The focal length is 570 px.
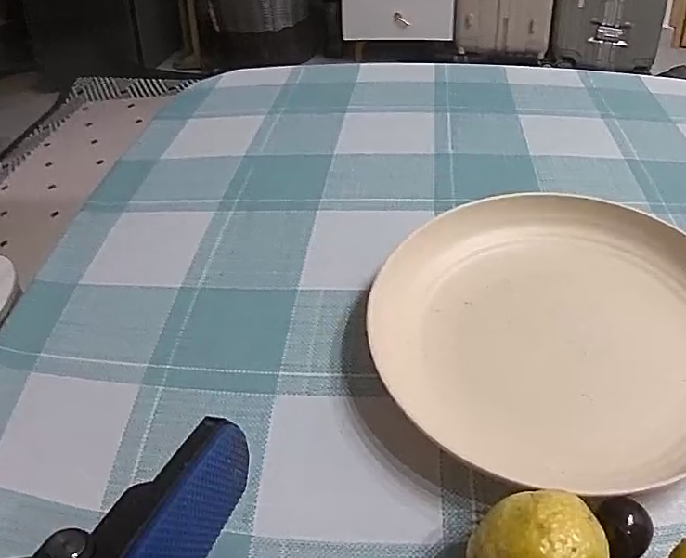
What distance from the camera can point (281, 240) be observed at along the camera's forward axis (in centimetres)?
35.9

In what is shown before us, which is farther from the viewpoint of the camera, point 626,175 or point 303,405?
point 626,175

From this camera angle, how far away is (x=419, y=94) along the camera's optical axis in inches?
19.93

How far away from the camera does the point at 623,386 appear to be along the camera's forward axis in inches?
9.52

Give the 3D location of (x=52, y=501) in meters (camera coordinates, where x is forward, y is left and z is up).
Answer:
(0.230, 0.143, -0.102)

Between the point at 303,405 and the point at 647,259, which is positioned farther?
the point at 647,259

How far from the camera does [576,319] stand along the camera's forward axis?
10.87 inches

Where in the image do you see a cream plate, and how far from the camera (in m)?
(567,336), 0.269 m

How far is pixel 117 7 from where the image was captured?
1.69 metres

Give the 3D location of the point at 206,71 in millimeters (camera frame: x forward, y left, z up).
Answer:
(1804, 486, 680)

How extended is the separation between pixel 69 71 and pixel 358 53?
43.73 inches

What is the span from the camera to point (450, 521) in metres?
0.21

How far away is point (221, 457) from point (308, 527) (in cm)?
12.6

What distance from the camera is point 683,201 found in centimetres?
35.3

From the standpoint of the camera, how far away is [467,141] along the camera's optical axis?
17.03 inches

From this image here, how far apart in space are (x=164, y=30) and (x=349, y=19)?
2.351 ft

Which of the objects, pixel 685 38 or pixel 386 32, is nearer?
pixel 386 32

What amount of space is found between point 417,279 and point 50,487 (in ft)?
0.72
